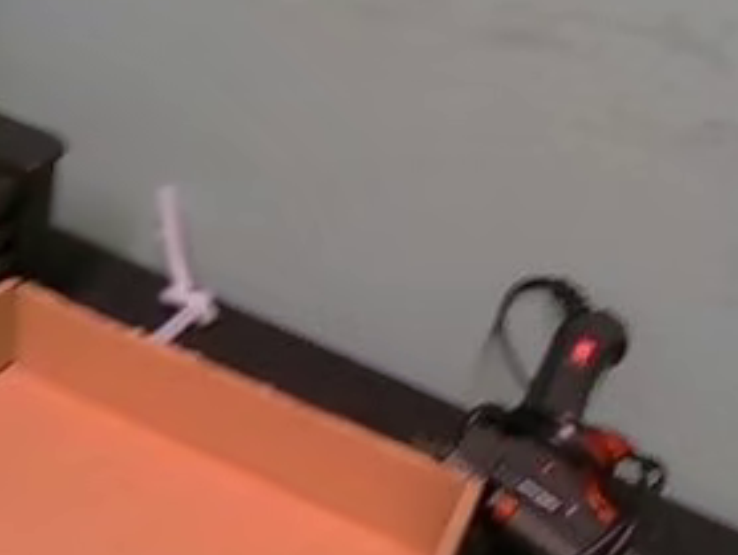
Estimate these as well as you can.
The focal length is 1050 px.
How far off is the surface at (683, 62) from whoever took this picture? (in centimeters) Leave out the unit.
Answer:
38.5
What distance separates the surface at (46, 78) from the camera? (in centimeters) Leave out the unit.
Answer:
50.3
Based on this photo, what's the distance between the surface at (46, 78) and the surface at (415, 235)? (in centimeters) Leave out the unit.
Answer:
19.6
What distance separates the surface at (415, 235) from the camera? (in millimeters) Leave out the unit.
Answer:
455
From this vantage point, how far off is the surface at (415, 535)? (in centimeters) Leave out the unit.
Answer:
38.2
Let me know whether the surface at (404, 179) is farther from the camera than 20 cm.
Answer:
yep
